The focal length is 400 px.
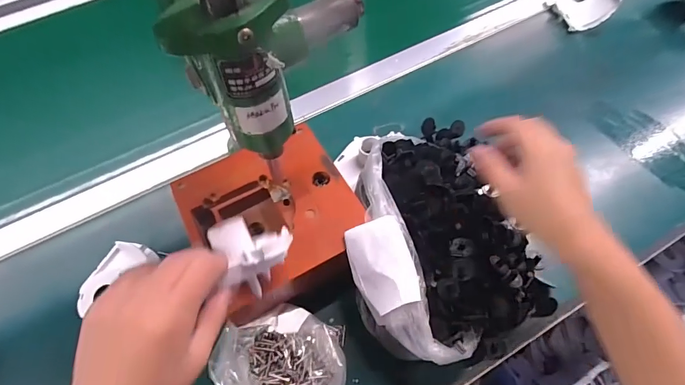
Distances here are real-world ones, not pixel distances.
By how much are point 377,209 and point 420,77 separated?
0.447 m

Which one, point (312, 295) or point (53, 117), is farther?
point (53, 117)

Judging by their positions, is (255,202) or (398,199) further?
(255,202)

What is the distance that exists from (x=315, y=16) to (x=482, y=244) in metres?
0.249

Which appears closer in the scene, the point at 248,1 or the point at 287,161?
the point at 248,1

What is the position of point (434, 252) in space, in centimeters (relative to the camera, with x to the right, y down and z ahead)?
(8.3, 5.4, 35.7)

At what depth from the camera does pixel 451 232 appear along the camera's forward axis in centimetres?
36.9

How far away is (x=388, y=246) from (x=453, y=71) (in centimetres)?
48.9

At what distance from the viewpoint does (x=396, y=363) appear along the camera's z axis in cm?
36.4

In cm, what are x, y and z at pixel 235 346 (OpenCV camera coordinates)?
(-9.6, 13.9, 35.8)

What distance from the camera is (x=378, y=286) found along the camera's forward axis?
1.044ft

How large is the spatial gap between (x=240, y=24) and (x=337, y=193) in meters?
0.196

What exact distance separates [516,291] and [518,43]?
0.442m

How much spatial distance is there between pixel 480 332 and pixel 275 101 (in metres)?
0.261

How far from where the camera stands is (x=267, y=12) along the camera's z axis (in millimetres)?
212

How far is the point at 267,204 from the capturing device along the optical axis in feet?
1.332

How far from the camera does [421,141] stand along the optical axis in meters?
0.428

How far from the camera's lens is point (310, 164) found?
0.391 metres

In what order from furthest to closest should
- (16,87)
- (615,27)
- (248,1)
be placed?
(16,87)
(615,27)
(248,1)

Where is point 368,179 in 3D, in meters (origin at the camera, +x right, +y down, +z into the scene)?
(0.025, -0.012, 0.383)

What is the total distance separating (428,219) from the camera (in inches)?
14.65

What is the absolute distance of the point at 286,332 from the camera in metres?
0.355

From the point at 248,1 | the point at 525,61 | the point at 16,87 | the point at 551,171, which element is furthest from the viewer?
the point at 16,87
